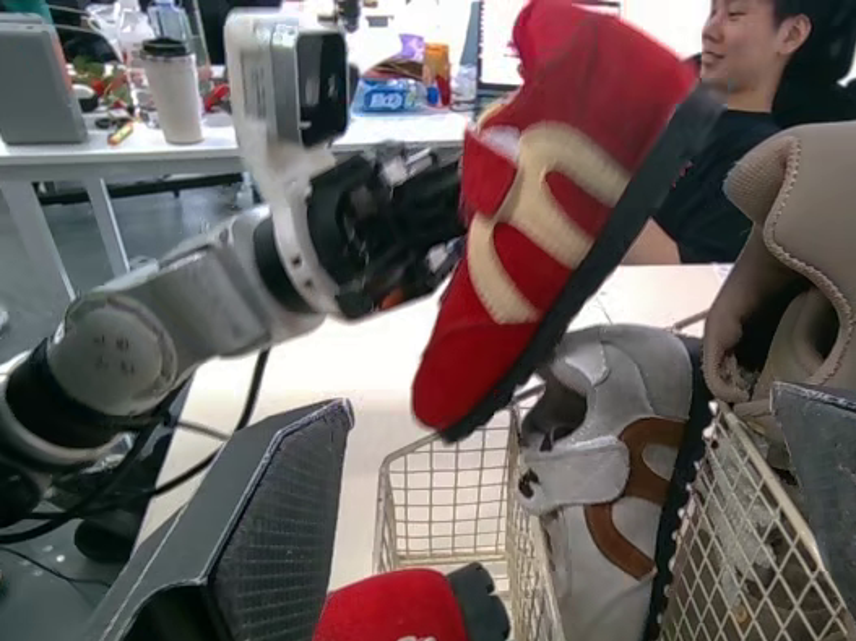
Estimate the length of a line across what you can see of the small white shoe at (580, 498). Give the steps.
Real span ~ 6.2 cm
Edges: (519, 483), (677, 522)
Apparent span = sqrt((677 - 519)**2 + (522 - 483)**2) = 163 px
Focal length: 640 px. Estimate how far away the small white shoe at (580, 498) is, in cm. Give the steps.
Depth = focal length * real span / apparent span = 640 * 6.2 / 163 = 24.3 cm
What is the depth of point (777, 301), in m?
0.213
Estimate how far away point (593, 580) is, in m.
0.243
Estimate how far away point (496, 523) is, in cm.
39.7
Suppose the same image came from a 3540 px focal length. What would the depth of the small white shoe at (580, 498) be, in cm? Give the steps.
Depth = focal length * real span / apparent span = 3540 * 6.2 / 163 = 134.7 cm
